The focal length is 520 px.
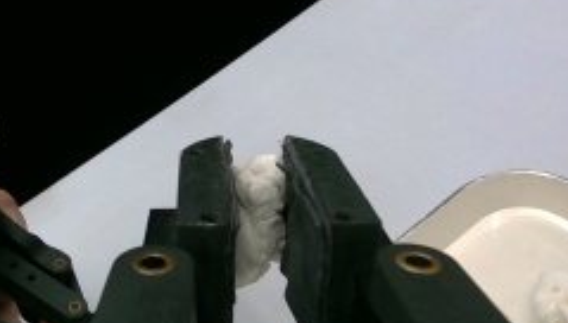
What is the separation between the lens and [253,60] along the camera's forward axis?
524mm

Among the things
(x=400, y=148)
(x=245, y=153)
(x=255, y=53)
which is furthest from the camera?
(x=255, y=53)

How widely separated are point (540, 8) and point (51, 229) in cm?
41.6

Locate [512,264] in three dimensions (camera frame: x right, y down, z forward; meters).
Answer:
(0.097, 0.045, 0.240)

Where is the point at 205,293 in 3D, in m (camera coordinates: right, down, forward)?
(-0.012, 0.020, 0.077)

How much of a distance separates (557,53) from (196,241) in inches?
13.03

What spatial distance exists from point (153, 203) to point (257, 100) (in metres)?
0.130

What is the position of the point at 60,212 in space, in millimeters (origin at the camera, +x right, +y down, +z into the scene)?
(-201, 46, 442)

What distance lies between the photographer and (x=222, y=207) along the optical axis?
0.081 metres

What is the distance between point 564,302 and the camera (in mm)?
211

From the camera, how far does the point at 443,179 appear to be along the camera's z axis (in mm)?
298

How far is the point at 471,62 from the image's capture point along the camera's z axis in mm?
370

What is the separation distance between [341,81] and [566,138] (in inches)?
6.93

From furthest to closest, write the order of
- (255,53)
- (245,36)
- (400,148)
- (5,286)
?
1. (245,36)
2. (255,53)
3. (400,148)
4. (5,286)

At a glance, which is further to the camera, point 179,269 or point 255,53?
point 255,53

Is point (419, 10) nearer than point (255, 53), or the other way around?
point (419, 10)

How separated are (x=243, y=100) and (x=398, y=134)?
167 mm

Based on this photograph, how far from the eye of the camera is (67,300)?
199 mm

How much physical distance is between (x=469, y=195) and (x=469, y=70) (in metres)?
0.134

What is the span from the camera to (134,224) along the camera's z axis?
38.3cm

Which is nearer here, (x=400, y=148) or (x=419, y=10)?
(x=400, y=148)

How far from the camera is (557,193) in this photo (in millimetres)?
246

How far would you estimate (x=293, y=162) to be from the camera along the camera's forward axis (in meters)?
0.099
